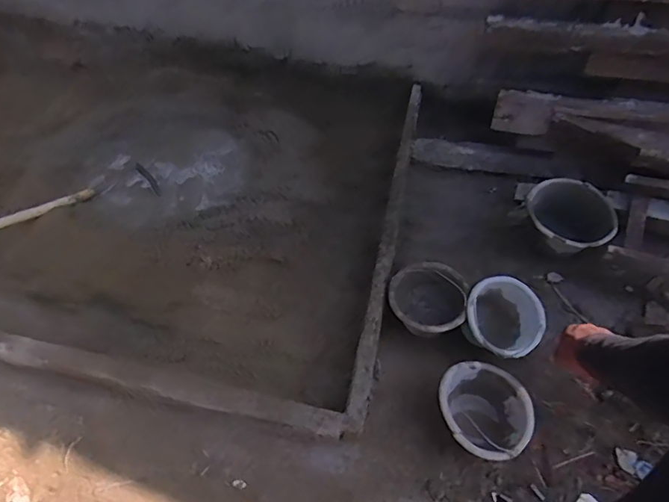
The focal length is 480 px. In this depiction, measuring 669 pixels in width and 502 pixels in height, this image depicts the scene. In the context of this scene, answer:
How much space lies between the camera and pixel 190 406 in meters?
1.379

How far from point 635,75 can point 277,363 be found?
1683 mm

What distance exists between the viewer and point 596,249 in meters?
1.671

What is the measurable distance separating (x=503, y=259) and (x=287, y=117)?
40.45 inches

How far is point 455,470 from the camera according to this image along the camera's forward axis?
4.642 feet

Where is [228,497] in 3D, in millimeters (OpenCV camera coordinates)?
(-302, 696, 1335)

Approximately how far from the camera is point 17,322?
1.686 m

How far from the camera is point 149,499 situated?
1326 millimetres

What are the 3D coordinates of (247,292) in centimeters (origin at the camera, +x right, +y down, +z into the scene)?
(-28.2, 13.3, 152.3)

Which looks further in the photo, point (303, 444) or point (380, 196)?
point (380, 196)

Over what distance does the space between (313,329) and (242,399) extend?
33.9cm

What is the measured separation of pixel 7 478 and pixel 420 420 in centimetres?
124.5

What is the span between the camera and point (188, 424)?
54.64 inches

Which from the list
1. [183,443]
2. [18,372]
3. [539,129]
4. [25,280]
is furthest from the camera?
[539,129]

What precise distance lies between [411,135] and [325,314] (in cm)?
99.0

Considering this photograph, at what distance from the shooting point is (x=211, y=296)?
1498mm

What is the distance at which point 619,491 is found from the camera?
55.80 inches

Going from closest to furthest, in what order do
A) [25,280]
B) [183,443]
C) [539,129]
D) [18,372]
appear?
[183,443] → [18,372] → [25,280] → [539,129]

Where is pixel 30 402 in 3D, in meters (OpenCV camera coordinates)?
(-0.980, 0.487, 1.471)

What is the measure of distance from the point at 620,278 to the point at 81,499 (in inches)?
74.46

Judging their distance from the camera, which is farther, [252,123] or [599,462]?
[252,123]

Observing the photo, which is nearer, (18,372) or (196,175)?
(18,372)

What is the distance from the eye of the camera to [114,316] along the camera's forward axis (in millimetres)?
1618
